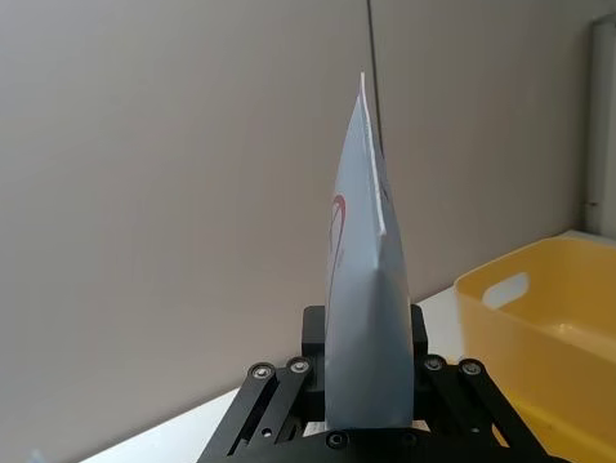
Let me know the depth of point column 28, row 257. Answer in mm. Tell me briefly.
The estimated depth of point column 28, row 257 from the camera is 424 mm.
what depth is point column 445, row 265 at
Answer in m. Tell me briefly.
Relative to the camera, point column 445, row 265 sits at a depth of 0.774 m.
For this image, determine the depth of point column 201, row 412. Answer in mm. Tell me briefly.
In camera coordinates, point column 201, row 412 has a depth of 554 mm.
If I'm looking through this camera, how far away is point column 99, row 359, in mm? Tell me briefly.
The camera sees point column 99, row 359 at a depth of 479 mm.
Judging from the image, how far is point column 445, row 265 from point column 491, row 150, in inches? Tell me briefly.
Taking depth into account, point column 445, row 265 and point column 491, row 150 are 7.3 in apart.
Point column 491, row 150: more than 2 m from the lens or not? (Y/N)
N
